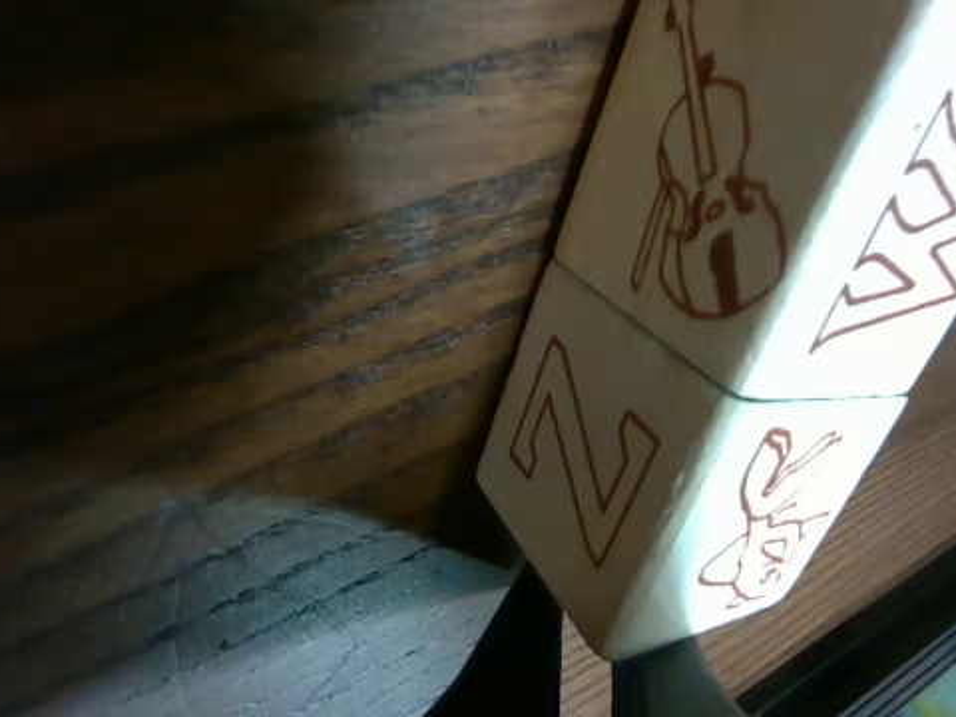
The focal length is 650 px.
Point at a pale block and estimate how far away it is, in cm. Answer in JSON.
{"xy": [668, 486], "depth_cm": 5.7}
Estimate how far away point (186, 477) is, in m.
0.061
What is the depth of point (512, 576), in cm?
9.8
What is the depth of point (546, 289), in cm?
7.0
